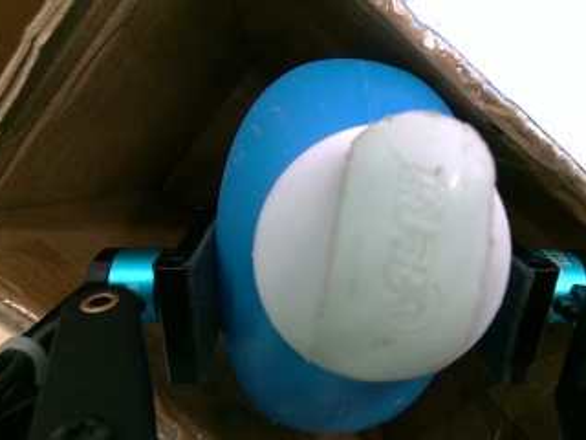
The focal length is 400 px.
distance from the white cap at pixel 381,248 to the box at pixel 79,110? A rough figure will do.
3 in
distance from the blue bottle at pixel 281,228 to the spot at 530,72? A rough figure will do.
9 in
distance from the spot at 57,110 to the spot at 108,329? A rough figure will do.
2 in
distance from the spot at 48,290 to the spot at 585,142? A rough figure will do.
11 in
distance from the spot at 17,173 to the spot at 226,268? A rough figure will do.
2 in
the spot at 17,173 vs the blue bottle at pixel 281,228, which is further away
the spot at 17,173
